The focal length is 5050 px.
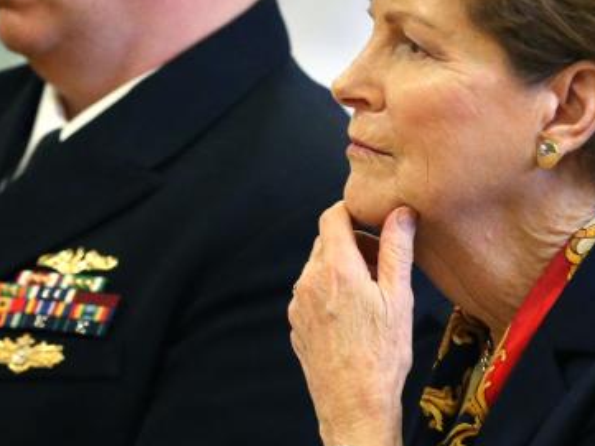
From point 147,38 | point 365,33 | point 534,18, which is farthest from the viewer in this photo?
point 365,33

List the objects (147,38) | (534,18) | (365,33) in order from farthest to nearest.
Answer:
(365,33) > (147,38) > (534,18)

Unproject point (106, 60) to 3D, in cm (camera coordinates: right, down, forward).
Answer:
(-19, -16, 490)

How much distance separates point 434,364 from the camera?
14.6 ft

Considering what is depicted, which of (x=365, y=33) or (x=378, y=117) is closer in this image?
(x=378, y=117)

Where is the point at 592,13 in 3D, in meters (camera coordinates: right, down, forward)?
(0.24, -0.17, 4.03)

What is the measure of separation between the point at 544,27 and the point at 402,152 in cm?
18

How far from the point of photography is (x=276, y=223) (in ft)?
15.1

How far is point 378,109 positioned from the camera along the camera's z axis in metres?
4.17

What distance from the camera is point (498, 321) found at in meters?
4.25

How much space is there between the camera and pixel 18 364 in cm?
458

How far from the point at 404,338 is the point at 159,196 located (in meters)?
0.67

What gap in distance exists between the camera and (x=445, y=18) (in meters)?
4.10

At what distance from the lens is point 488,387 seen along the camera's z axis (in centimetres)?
418

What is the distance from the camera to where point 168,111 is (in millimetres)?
4829

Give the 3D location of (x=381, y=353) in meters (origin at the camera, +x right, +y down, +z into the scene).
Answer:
(0.07, 0.10, 4.07)

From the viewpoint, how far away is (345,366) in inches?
160

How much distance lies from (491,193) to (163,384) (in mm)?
502

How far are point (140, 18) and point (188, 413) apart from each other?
58 cm

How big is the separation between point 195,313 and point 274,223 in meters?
0.14

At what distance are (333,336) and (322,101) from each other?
892mm

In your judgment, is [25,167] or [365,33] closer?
[25,167]

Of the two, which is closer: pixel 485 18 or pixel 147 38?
pixel 485 18
